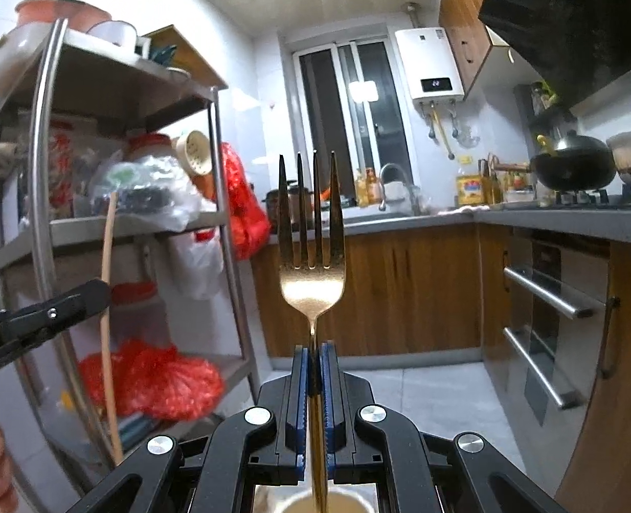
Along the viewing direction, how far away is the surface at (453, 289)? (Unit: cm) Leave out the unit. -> 144.2
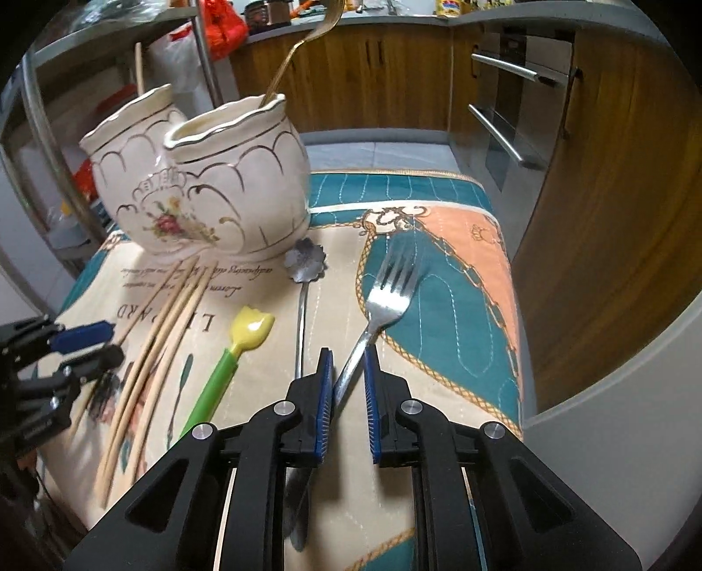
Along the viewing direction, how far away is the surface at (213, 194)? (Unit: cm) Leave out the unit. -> 12.4
